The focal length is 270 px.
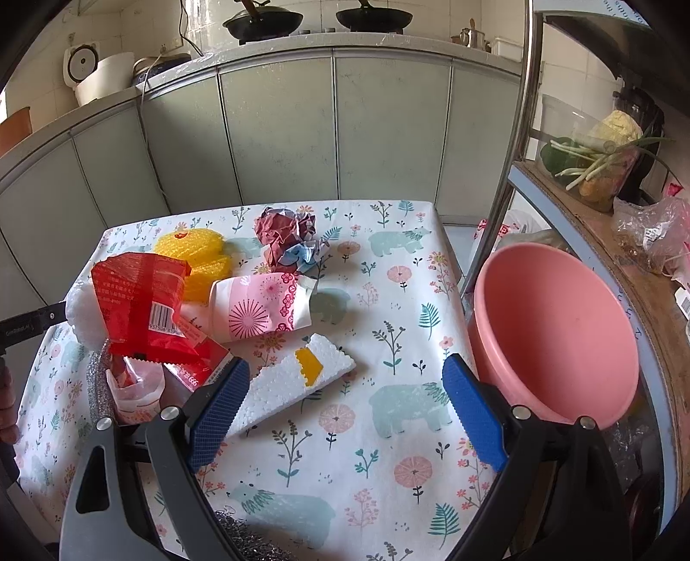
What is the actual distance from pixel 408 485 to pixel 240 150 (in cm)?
103.9

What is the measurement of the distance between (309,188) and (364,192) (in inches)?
8.40

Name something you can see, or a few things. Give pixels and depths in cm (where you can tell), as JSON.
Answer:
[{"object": "counter", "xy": [388, 45]}, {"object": "pink basin", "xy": [556, 341], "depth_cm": 29.0}, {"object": "pink packet", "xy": [259, 309], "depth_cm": 18.7}]

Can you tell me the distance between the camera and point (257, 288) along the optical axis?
191 millimetres

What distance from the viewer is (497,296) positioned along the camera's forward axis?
0.267 meters

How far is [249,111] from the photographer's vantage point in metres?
0.734

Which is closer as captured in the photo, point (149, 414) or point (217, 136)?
point (149, 414)

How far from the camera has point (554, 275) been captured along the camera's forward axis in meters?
0.263

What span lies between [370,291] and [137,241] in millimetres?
343

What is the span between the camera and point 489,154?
843 mm

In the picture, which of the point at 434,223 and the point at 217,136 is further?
the point at 217,136

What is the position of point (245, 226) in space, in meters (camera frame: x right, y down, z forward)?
(-0.121, -0.070, 0.298)

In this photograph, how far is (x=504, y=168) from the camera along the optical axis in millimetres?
454

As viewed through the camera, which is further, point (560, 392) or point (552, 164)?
point (552, 164)

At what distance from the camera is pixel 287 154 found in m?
0.869

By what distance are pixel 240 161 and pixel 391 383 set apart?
981 millimetres

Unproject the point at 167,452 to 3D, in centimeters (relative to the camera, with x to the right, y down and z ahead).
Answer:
(-4.8, 4.5, 4.8)

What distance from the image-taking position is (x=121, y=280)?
0.412ft
